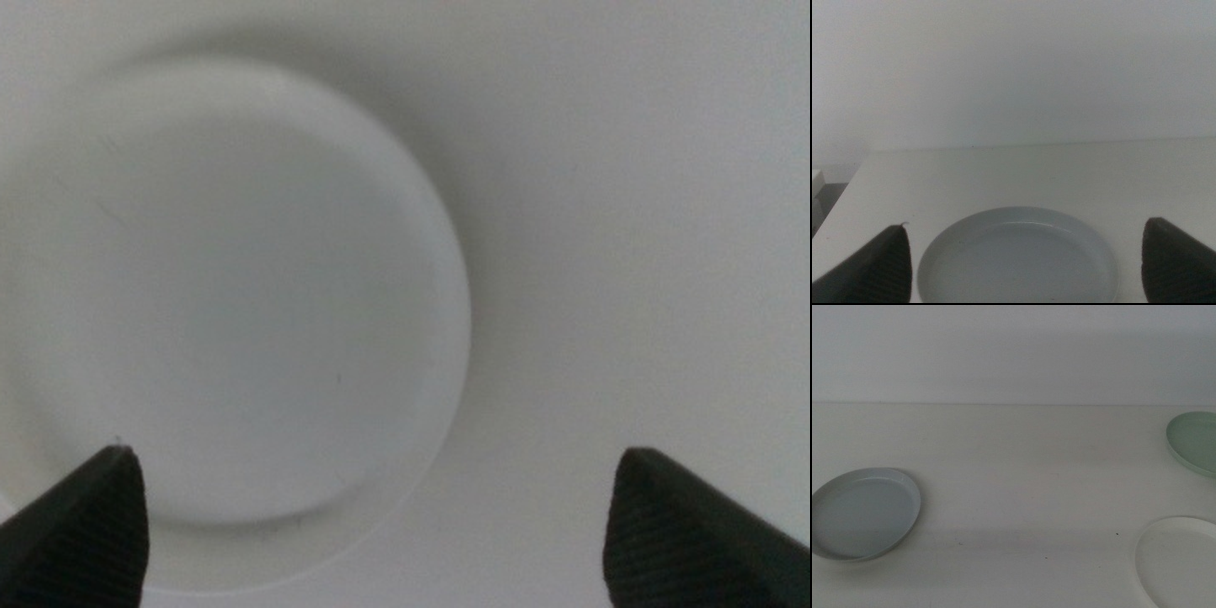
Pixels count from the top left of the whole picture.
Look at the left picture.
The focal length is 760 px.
Right now, the white bowl at (215,305) is seventeen centimetres from the gripper tips.
